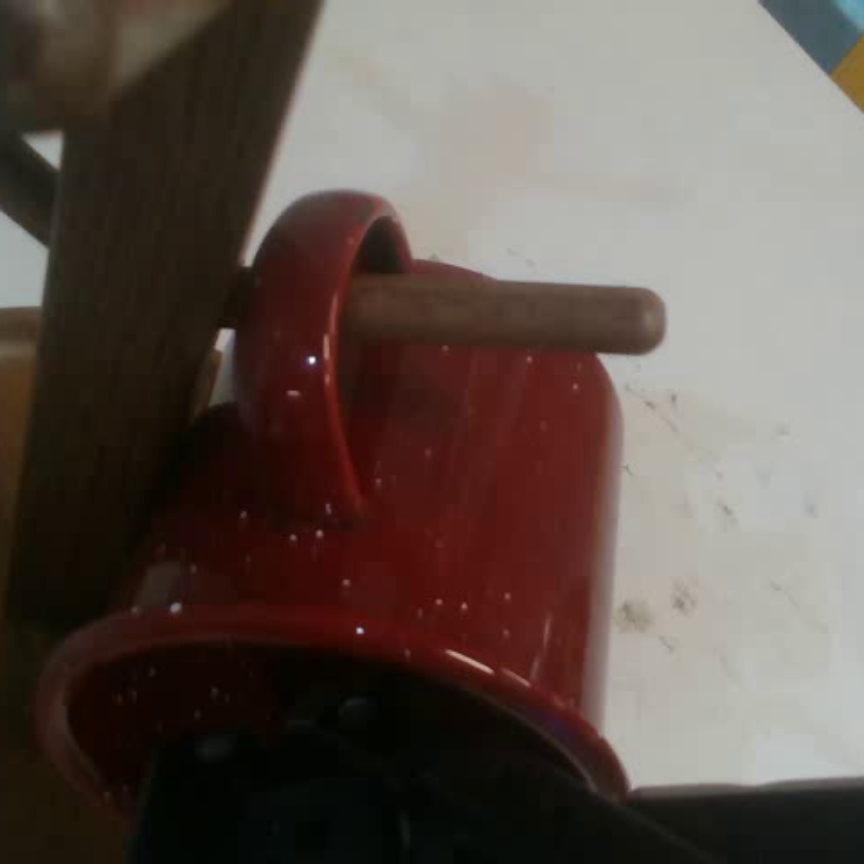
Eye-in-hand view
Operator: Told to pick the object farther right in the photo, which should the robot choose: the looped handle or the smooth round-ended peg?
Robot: the smooth round-ended peg
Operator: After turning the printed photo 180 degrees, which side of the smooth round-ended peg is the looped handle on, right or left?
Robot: right
